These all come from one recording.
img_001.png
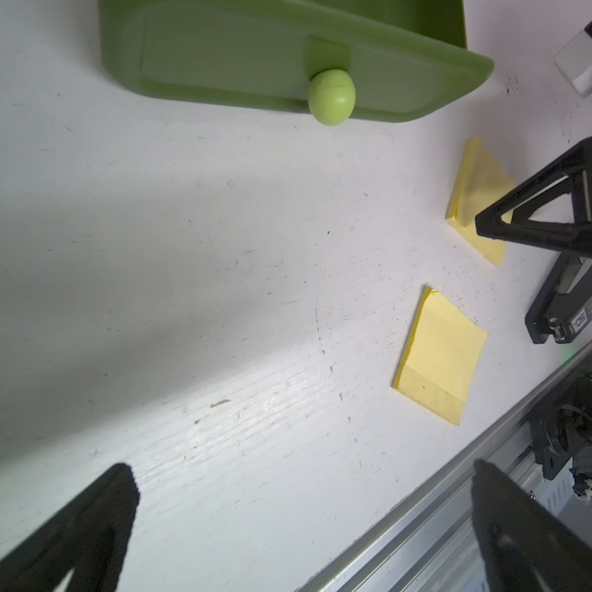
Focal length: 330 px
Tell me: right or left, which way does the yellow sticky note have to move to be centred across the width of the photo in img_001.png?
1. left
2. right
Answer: 1. left
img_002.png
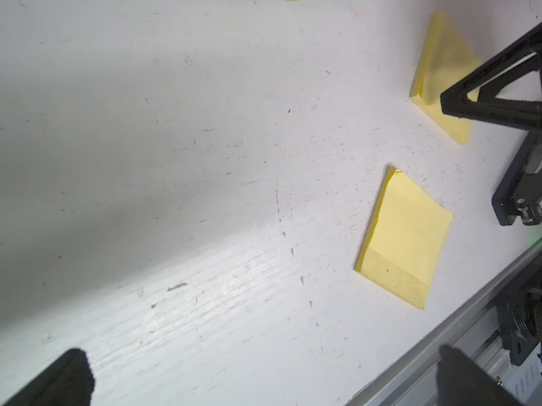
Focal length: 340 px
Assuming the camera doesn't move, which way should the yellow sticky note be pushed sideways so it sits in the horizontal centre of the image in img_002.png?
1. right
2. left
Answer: 2. left
